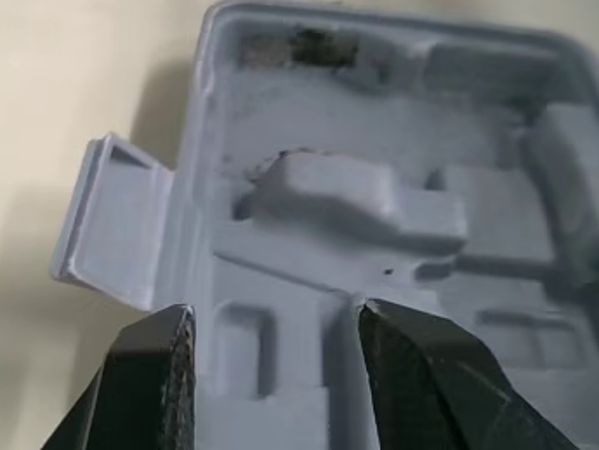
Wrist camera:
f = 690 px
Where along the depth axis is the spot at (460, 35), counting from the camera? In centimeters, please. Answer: About 22.0 centimeters
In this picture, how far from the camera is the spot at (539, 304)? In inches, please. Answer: About 6.8 inches
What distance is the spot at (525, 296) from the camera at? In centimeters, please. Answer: About 17.4 centimeters
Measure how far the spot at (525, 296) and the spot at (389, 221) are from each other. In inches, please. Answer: About 1.5 inches
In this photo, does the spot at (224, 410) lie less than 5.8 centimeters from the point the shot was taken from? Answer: No
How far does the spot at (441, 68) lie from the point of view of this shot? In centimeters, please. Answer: About 22.2 centimeters
